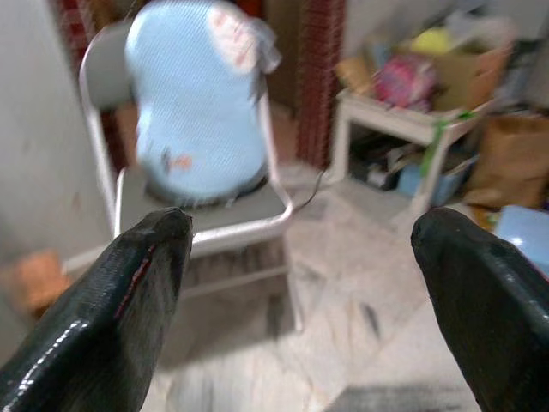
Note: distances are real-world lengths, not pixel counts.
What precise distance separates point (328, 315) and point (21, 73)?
1.050 m

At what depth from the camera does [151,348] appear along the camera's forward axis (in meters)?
0.074

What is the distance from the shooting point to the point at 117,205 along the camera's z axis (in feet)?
2.716

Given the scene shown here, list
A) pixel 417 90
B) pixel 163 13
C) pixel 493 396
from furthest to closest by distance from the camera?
pixel 417 90 → pixel 163 13 → pixel 493 396

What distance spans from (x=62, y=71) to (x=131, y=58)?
0.231 metres

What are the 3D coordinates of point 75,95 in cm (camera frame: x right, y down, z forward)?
(-52.2, -28.6, 90.7)

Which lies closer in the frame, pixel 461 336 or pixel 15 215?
pixel 461 336

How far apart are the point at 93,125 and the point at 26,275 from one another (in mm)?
457

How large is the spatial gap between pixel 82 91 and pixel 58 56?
13.1 cm

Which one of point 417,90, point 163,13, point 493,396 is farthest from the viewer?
point 417,90

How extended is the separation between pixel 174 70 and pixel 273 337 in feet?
2.501

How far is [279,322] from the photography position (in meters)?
1.048

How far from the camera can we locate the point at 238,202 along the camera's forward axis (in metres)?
0.830

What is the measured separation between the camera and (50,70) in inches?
33.74

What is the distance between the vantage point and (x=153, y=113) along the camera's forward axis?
787mm

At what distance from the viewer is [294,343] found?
3.253ft

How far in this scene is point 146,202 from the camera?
83.6cm

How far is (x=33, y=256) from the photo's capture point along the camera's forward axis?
1.002 meters

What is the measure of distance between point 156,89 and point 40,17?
0.341 meters

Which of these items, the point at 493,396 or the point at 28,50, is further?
the point at 28,50

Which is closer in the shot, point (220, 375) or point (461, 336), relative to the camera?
point (461, 336)

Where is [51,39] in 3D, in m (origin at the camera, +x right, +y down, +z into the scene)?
(-0.542, -0.401, 0.836)

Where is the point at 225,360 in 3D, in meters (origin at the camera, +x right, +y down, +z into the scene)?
(-0.134, 0.433, 0.949)
